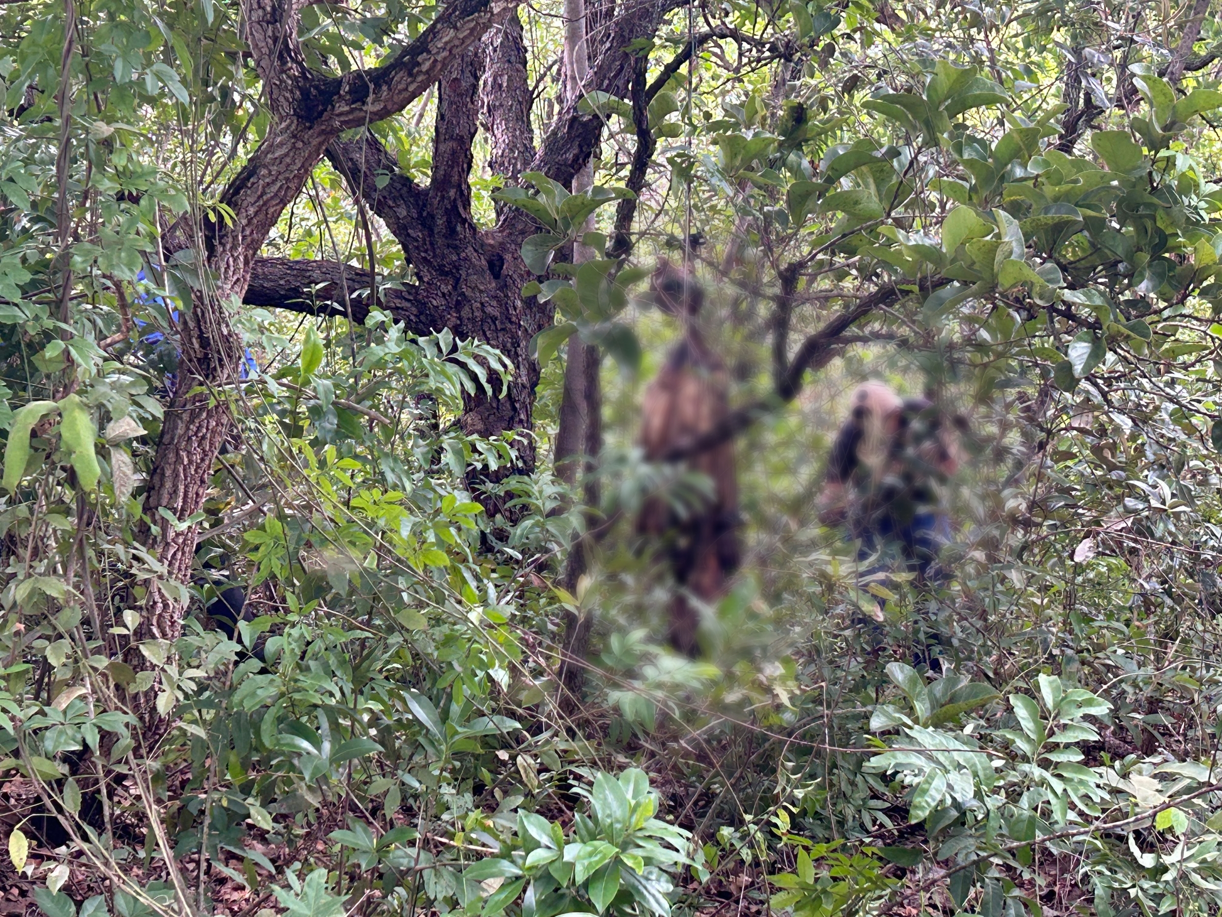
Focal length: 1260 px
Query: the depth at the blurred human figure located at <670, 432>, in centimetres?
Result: 482.5 cm
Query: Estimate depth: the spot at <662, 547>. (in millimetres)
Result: 4963 mm
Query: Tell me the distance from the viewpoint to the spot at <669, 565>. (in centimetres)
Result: 500.3 cm
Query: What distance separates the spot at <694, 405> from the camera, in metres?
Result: 4.862 m
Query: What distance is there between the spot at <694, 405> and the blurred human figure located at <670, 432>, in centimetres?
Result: 14.6 cm
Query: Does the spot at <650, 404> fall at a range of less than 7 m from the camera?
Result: yep
